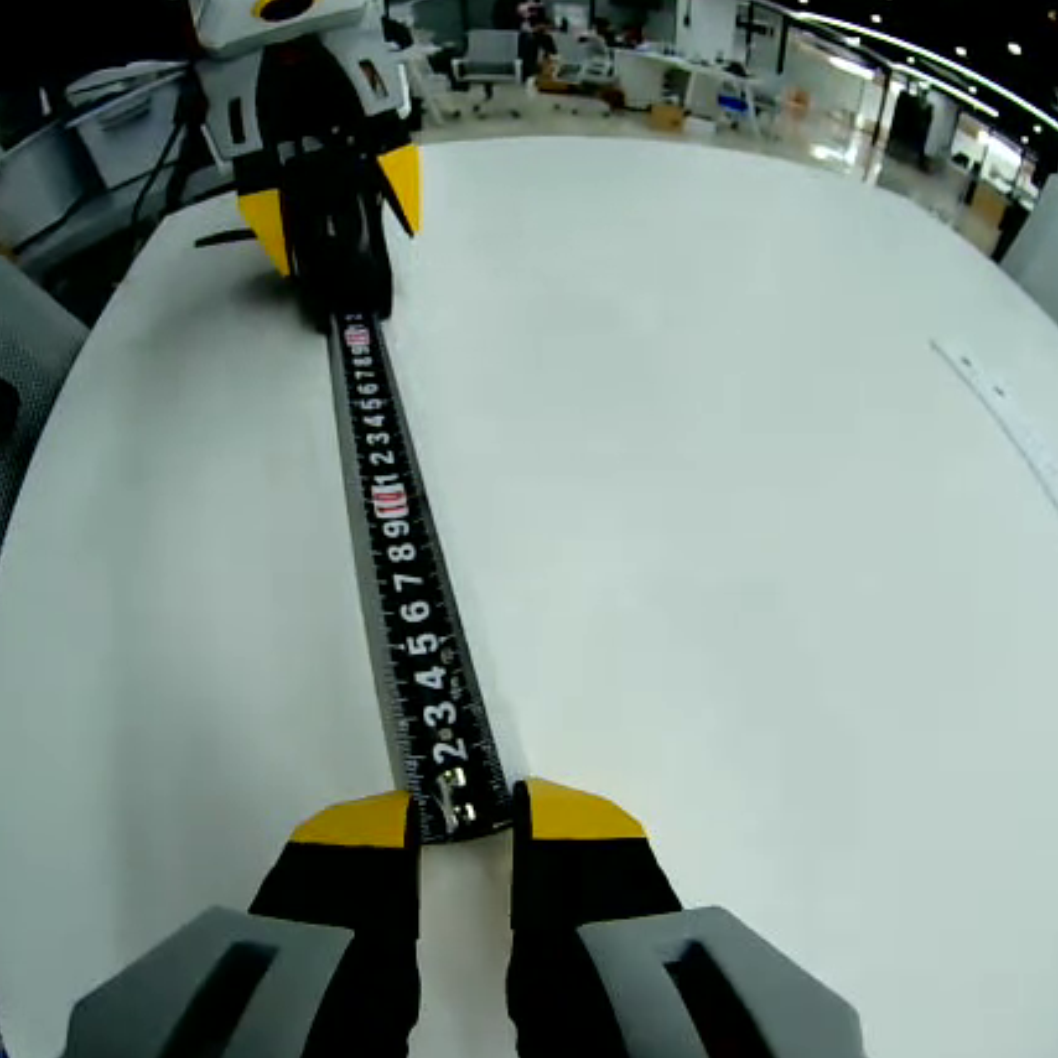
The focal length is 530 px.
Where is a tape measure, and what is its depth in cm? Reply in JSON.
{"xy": [439, 729], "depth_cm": 12.5}
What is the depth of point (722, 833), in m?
0.12
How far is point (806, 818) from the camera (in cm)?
11.3
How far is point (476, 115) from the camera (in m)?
3.15
